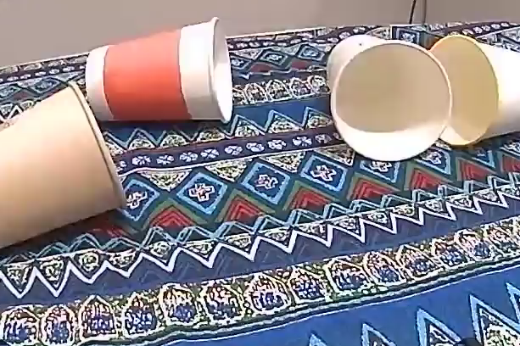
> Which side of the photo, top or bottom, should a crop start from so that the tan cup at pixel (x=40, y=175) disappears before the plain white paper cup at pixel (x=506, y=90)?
bottom
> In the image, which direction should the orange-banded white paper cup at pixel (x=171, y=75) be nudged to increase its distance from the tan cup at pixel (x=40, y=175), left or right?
right
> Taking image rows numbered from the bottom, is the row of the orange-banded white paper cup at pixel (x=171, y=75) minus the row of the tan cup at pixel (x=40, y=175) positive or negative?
positive
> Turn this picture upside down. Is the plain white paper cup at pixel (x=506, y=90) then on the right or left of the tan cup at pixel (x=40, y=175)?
left
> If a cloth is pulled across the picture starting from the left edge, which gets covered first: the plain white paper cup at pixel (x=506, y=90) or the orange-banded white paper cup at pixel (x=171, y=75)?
the orange-banded white paper cup
